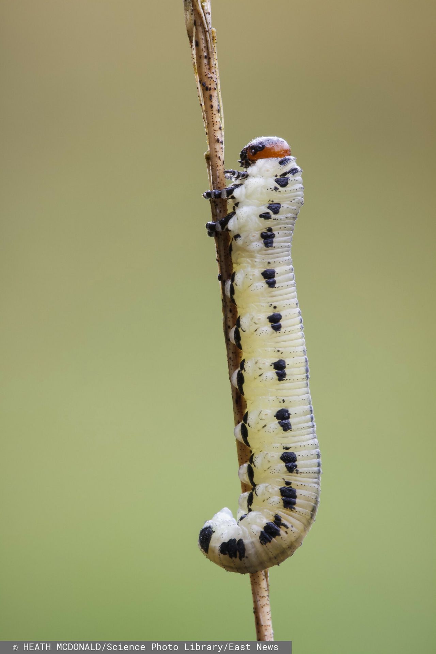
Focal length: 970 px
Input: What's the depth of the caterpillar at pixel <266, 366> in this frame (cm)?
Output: 4.7 cm.
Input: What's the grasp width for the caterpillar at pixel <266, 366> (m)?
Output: 0.003 m.
